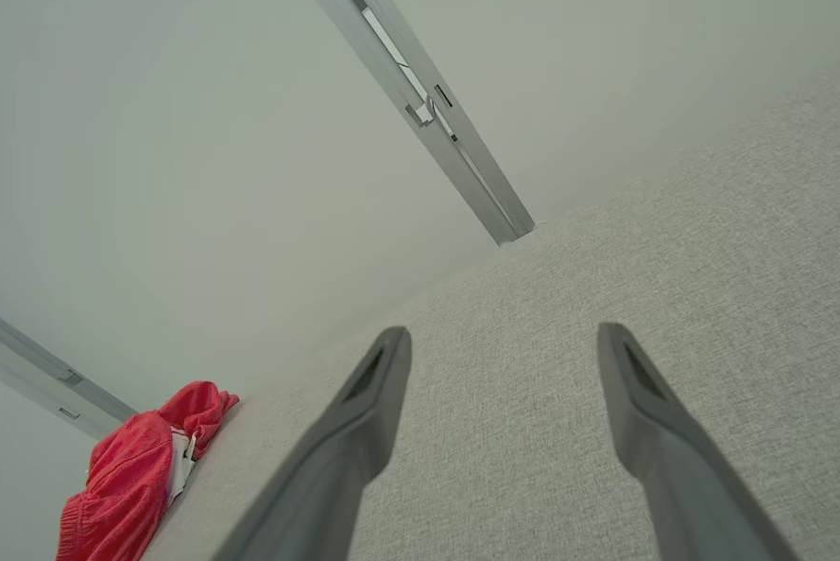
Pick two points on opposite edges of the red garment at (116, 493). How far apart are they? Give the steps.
Actual size ≈ 8.8 cm
Edges: (87, 475), (160, 521)
Apparent size = sqrt((160 - 87)^2 + (521 - 475)^2) = 86 px
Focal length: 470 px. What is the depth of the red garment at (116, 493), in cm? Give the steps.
Distance from the camera = focal length * actual size / apparent size = 470 * 8.8 / 86 = 48.1 cm
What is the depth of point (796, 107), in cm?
35.7
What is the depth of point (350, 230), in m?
0.80
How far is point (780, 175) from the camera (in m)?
0.30
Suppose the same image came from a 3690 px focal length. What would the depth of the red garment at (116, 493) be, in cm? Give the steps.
Distance from the camera = focal length * actual size / apparent size = 3690 * 8.8 / 86 = 377.6 cm
